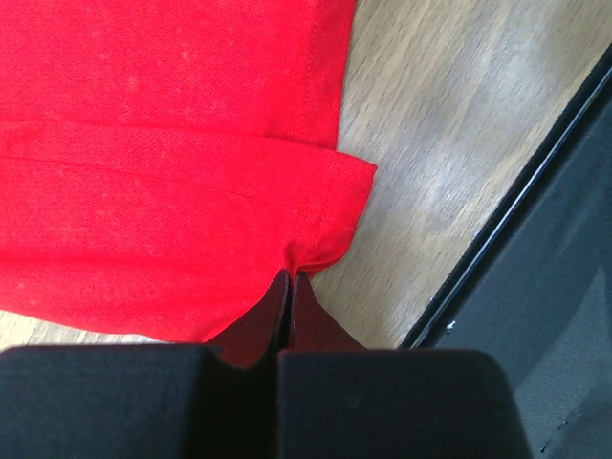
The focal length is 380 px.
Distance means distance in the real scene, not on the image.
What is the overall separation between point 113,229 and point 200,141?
0.05m

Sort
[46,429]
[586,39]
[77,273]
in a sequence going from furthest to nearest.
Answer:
[77,273] > [586,39] > [46,429]

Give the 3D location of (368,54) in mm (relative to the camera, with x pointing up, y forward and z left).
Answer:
(68, 142, -23)

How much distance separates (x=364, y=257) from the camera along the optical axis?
5.97 inches

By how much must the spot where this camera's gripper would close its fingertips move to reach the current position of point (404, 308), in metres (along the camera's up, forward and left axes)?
(-0.012, 0.004, -0.046)

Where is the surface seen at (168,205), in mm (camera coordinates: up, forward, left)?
(12, 152, 57)

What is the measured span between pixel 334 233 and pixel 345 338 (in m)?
0.07

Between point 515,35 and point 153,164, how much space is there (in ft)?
0.48

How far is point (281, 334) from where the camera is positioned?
0.09 metres

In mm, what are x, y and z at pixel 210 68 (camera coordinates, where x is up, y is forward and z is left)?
(64, 145, 38)

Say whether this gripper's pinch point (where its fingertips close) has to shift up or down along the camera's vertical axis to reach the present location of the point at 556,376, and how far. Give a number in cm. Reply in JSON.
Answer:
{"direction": "down", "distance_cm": 3.9}

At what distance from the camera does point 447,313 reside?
0.15m

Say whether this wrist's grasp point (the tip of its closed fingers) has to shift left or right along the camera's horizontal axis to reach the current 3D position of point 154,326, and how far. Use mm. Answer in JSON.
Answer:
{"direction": "left", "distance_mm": 59}

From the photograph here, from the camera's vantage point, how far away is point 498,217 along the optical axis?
0.14m

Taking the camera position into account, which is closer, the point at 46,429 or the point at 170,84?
the point at 46,429

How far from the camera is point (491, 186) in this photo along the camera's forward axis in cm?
14.4

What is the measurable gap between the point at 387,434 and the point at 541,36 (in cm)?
16.0

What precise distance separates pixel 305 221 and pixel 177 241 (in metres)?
0.05

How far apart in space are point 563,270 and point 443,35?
0.10 m

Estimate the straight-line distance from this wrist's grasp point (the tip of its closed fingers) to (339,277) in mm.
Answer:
20

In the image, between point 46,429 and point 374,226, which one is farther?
point 374,226

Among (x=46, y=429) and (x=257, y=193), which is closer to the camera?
(x=46, y=429)

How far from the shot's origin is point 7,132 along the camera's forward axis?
0.15 metres

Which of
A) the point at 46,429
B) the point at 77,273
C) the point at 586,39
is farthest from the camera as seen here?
the point at 77,273

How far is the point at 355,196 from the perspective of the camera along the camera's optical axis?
14.6 cm

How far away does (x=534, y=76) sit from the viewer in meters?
0.14

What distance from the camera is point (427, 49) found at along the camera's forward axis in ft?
0.46
